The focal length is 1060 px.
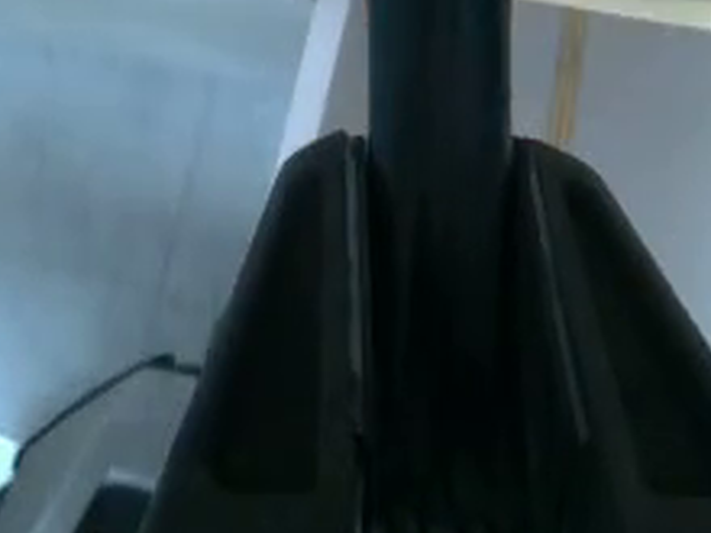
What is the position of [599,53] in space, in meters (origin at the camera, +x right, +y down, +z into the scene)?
(0.154, -0.136, 0.661)

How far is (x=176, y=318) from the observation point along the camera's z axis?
46.07 inches

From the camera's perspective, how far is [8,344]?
1242mm

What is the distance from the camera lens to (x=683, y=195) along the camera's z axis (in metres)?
0.644

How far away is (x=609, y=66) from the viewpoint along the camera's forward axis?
0.659 meters

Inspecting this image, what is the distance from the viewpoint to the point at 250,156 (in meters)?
1.142

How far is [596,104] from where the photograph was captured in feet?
2.163

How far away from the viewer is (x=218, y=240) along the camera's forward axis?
3.778 feet

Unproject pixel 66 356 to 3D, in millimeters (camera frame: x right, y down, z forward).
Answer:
(-333, 102, 1218)

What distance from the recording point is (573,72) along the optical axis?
2.170ft

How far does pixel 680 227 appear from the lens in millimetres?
643
